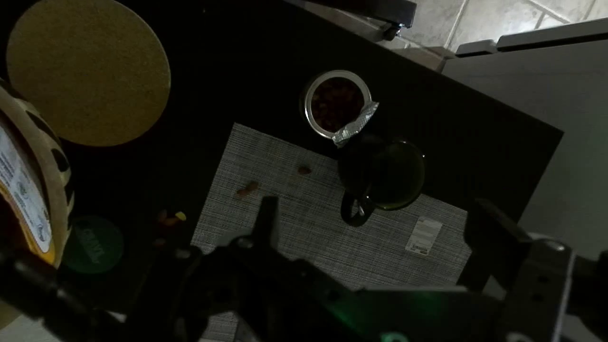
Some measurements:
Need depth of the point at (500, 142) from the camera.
55.5 cm

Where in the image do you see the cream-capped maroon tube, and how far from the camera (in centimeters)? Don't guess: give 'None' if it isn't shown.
None

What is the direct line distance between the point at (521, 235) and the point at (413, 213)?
44.8 cm

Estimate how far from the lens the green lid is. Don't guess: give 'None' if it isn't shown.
49.2 cm

